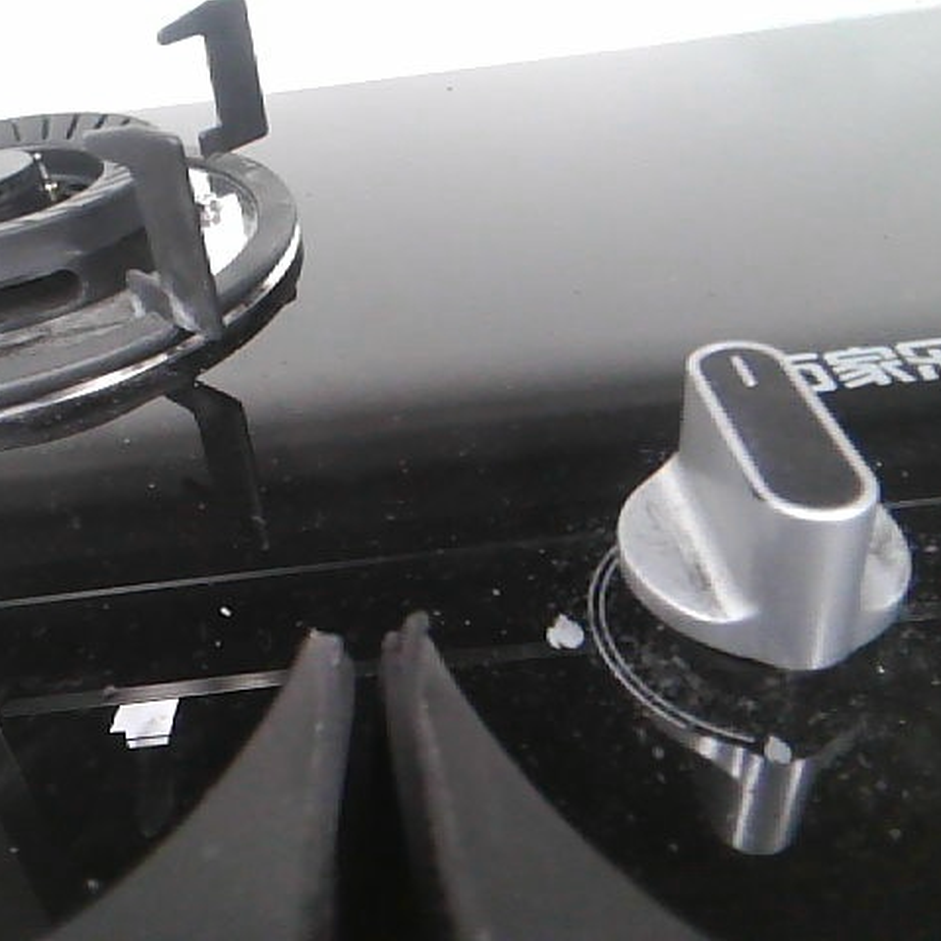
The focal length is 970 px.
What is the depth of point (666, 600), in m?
0.15
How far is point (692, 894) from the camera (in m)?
0.12
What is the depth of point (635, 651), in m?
0.16
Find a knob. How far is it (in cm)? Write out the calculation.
Pixel: (761, 543)
Edge pixels: (720, 648), (826, 409)
Span in pixels = √((826 − 720)² + (648 − 409)²) = 261 px
Physical span ≈ 3.9 cm
Depth = focal length × physical span ÷ span in pixels = 970 × 3.9 ÷ 261 = 14.5 cm
